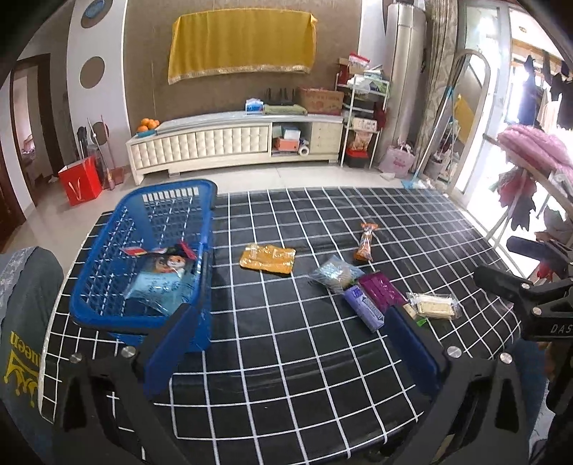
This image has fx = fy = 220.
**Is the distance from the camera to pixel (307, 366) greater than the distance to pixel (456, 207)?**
no

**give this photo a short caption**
robot arms over a table of snack packs

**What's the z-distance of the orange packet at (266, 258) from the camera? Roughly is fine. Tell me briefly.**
Somewhere near 38cm.

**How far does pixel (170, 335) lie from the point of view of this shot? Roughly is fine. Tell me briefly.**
7cm, roughly.

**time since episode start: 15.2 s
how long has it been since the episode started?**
it's been 15.2 s since the episode started.

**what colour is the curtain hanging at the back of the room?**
yellow

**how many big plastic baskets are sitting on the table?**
one

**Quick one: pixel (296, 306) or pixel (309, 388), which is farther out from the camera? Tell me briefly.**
Looks like pixel (296, 306).

